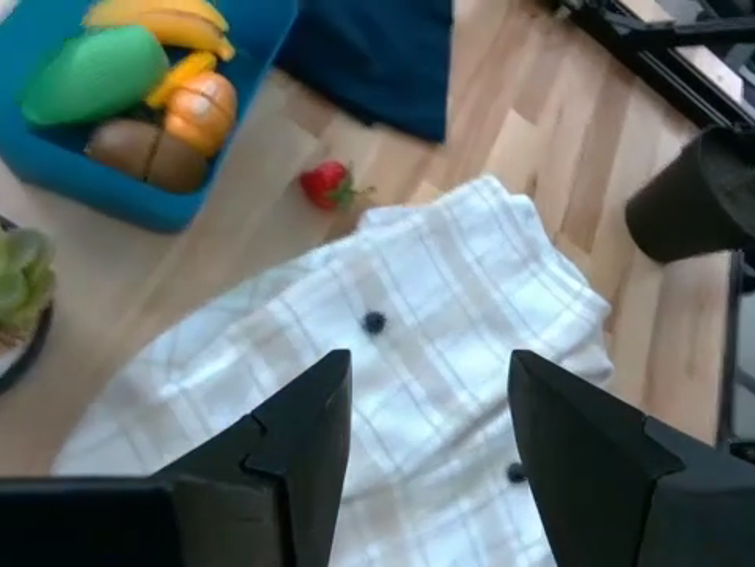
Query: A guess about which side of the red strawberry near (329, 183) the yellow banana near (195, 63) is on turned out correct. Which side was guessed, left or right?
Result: left
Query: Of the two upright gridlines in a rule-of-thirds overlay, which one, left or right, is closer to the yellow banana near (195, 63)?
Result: left
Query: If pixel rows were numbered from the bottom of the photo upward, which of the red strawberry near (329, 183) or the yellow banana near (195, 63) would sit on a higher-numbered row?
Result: the yellow banana
